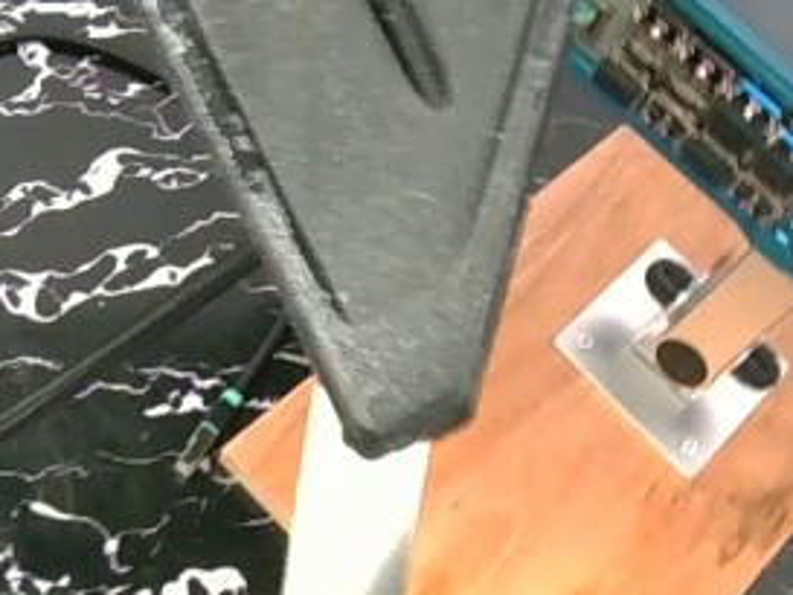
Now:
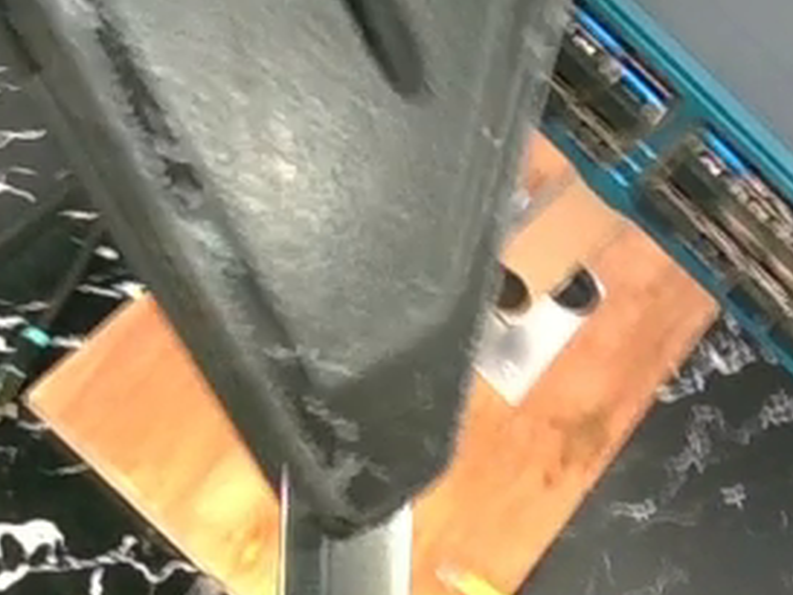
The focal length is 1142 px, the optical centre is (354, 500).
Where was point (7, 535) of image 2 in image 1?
[194, 579]
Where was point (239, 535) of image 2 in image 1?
[411, 591]
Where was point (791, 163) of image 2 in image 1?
out of view
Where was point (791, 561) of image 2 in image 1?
out of view
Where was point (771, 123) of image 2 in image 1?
out of view
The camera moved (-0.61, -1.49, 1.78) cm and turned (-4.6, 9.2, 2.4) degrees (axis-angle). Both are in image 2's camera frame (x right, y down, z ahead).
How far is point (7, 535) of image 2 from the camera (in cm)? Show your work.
Same point in image 1: (194, 579)
Lens distortion: small
With the camera's turn undone = (194, 579) rotated by (4.6, -9.2, -2.4) degrees = (3, 499)
Parallax in y = 499 - 535 = -36 px
Pixels from centre = 499 - 500 = -1 px
Depth = (focal length * move down - pixels from centre * move ahead) / parallax = (1142 * (-1.49) - (-1) * 1.78) / (-36) = (-1701.58 - (-1.78)) / (-36) = -1699.8 / (-36) = 47.2 cm
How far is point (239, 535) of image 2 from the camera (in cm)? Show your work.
Same point in image 1: (411, 591)
Lens distortion: small
With the camera's turn undone = (411, 591) rotated by (4.6, -9.2, -2.4) degrees = (229, 501)
Parallax in y = 501 - 535 = -34 px
Pixels from centre = 501 - 500 = 1 px
Depth = (focal length * move down - pixels from centre * move ahead) / parallax = (1142 * (-1.49) - 1 * 1.78) / (-34) = (-1701.58 - 1.78) / (-34) = -1703.36 / (-34) = 50.1 cm
